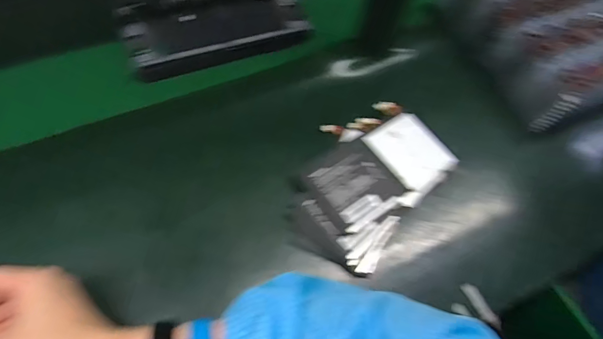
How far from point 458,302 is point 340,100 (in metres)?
0.271

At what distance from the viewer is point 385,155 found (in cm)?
46.2

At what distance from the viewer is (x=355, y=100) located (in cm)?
49.8

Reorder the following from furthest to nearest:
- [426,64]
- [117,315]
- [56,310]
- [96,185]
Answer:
[426,64], [96,185], [117,315], [56,310]

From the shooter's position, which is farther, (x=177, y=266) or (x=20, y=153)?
(x=20, y=153)

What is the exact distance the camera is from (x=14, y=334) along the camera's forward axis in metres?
0.279

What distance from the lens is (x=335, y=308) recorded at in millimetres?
304

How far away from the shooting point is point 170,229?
0.412 metres

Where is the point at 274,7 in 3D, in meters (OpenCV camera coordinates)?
(-0.042, -0.242, 0.575)

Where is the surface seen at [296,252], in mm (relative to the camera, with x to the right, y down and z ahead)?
(-6, 88, 408)

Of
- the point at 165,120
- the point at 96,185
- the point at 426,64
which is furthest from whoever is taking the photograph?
the point at 426,64

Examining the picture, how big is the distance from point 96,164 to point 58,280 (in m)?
0.158

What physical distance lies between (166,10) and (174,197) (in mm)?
291

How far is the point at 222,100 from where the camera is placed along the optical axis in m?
0.497

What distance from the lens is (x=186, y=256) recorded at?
40.5cm

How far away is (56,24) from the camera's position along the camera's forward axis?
0.645 m

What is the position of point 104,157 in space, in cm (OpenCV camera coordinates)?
(-22.6, -1.4, 43.5)

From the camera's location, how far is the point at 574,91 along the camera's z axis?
0.475 m

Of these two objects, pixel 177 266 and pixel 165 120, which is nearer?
pixel 177 266

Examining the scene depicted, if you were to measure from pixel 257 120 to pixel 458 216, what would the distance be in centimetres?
28.4

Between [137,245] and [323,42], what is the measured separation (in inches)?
14.62

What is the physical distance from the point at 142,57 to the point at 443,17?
43.7 cm
